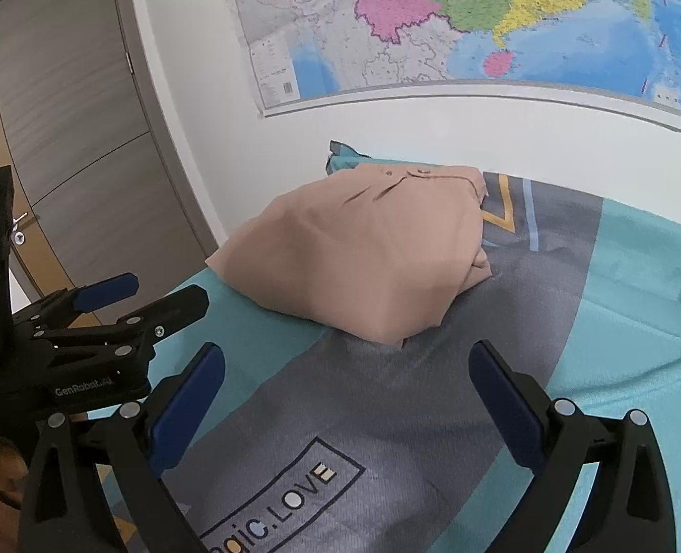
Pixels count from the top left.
distance from camera to the spot at pixel (445, 473) (mm): 145
distance from camera to the spot at pixel (457, 175) (mm): 310
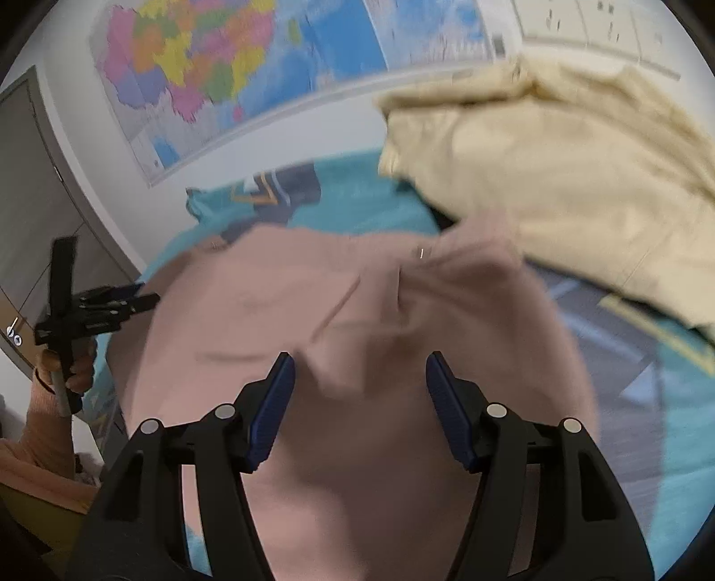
distance from camera to the spot at pixel (486, 442) (mm): 64
distance from camera to the spot at pixel (411, 279) (mm): 168
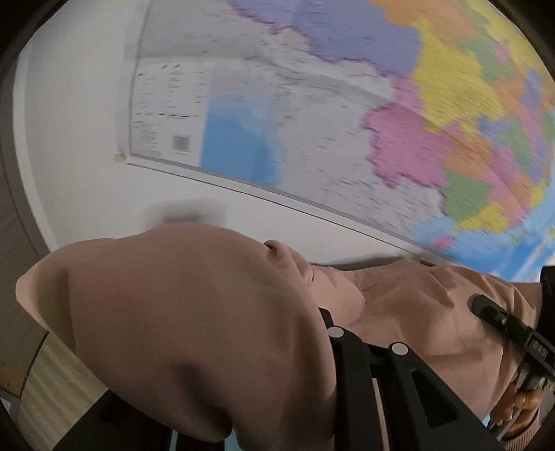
distance from camera to the spot at pixel (370, 415) (mm): 41
distance from camera to the spot at pixel (239, 219) (mm): 292
